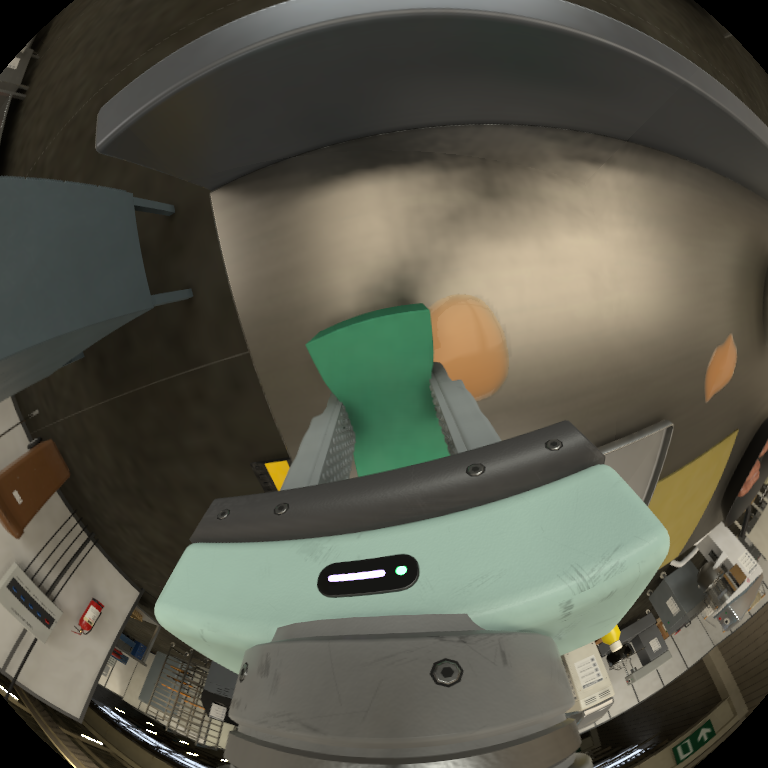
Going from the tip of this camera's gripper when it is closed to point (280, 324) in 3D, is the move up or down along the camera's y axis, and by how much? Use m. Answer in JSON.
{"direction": "up", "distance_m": 0.046}

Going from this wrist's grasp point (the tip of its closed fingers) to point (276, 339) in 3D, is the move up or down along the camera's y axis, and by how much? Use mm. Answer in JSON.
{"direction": "up", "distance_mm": 36}

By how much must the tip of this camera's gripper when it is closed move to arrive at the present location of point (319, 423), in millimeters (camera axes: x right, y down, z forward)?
(-35, 14, -45)

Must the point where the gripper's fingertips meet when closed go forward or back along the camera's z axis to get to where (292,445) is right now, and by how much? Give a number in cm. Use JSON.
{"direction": "forward", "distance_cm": 4.4}

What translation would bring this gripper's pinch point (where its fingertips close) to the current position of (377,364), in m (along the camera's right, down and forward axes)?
(-0.007, -0.015, -0.033)

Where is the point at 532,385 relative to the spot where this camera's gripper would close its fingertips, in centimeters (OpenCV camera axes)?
(11.1, -0.4, 2.6)

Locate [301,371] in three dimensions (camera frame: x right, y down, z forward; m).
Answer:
(-0.059, -0.009, 0.207)

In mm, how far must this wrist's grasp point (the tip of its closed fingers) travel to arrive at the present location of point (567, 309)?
148

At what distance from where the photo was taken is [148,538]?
166.9 centimetres

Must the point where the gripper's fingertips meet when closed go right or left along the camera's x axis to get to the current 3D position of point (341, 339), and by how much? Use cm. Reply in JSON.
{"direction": "left", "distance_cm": 2.5}

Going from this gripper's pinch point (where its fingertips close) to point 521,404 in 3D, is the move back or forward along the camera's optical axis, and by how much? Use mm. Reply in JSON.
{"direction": "forward", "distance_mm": 32}

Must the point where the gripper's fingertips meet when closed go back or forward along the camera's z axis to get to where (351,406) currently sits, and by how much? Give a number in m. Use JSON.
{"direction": "back", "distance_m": 0.025}

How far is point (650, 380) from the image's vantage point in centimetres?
21.0

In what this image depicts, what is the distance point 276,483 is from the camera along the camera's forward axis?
52.46 inches

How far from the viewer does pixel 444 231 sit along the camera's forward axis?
173 millimetres

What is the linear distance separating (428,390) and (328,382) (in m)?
0.053

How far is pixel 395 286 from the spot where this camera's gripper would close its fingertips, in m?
0.069

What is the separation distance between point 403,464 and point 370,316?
89mm

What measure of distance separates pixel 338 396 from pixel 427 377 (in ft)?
0.159

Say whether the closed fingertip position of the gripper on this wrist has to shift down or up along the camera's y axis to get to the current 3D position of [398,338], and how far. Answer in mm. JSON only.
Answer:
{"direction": "up", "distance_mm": 28}
